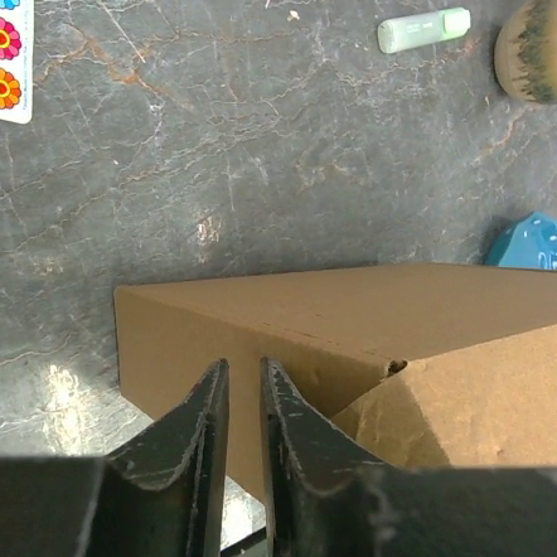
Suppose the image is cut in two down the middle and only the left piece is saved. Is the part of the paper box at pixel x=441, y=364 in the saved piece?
no
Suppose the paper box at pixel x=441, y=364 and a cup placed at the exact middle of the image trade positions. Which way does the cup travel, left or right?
right
